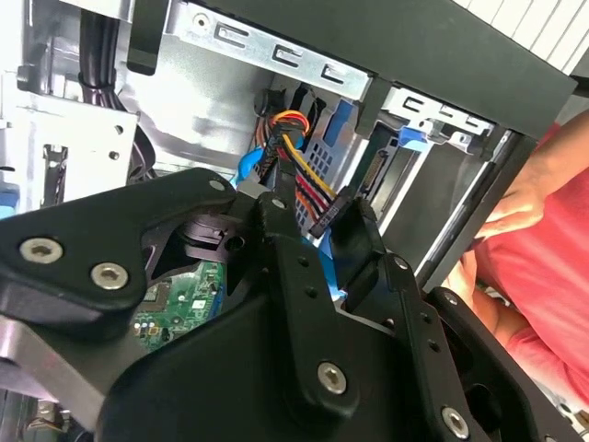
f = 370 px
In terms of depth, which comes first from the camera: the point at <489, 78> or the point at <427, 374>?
point at <427, 374>

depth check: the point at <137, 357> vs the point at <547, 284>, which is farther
point at <547, 284>

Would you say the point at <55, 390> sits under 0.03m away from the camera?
no

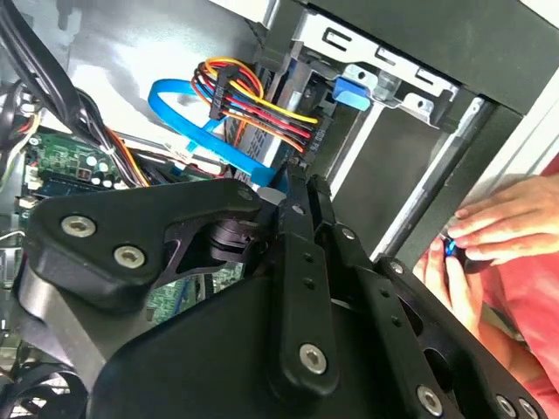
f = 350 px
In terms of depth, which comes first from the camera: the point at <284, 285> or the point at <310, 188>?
point at <284, 285>

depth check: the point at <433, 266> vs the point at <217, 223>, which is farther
point at <433, 266>

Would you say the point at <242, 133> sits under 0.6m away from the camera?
yes

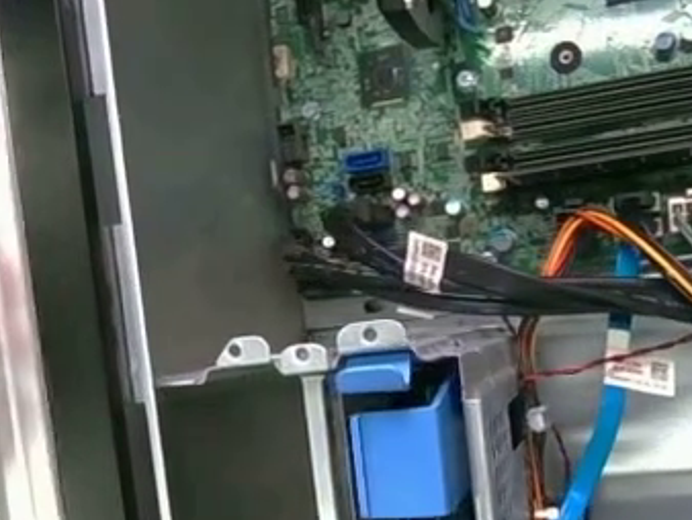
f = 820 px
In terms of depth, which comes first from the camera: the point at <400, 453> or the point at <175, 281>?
point at <400, 453>

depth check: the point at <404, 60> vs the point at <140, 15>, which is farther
point at <404, 60>

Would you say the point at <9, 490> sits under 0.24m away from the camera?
no

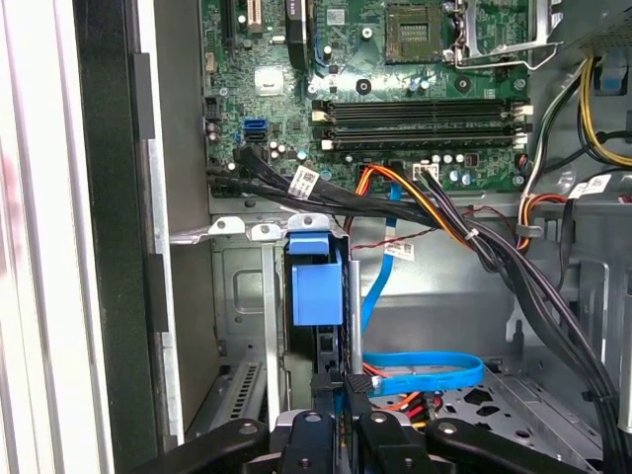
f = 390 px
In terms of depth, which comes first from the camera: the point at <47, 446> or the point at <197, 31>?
point at <197, 31>

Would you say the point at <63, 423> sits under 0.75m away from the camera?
yes

